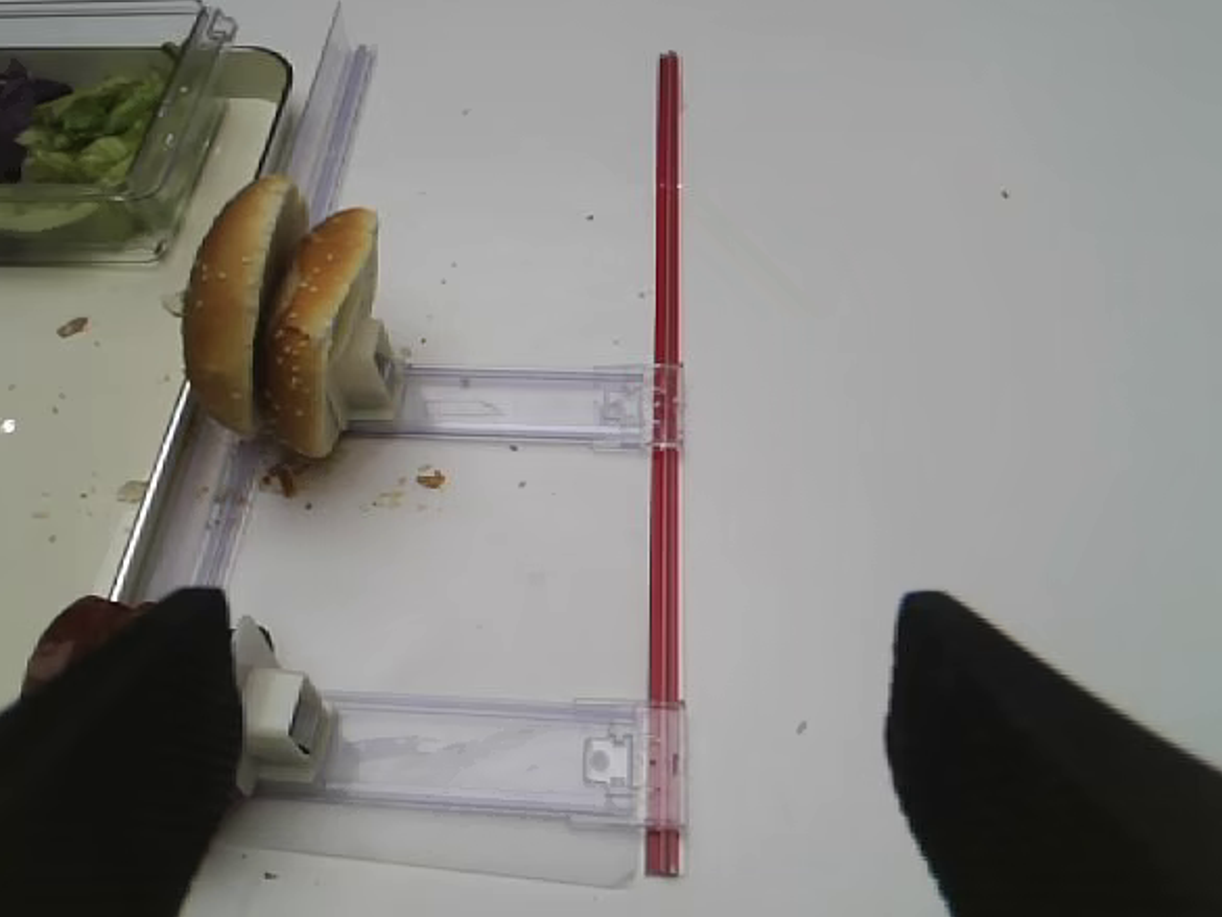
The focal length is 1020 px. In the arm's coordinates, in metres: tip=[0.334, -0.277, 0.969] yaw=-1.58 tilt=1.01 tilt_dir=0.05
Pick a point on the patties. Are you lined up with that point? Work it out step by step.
Patties: pixel (69, 638)
Where the gripper would land if lowered straight down: below the picture
Error right in the picture ≈ -0.147 m
Error up in the picture ≈ 0.067 m
Picture right, in the arm's axes = (cos(yaw), sin(yaw)) = (cos(-1.58), sin(-1.58)) = (-0.009, -1.000)
Picture up, in the arm's axes = (-sin(yaw), cos(yaw)) = (1.000, -0.009)
Move = error right × picture right + error up × picture up = -0.147 × (-0.009, -1.000) + 0.067 × (1.000, -0.009) = (0.068, 0.146) m
Goal = tip + move = (0.334, -0.277) + (0.068, 0.146) = (0.402, -0.131) m
Length of the move = √(0.068² + 0.146²) = 0.161 m
Lined up (within 0.02 m)? 0.161 ≥ 0.02, so no
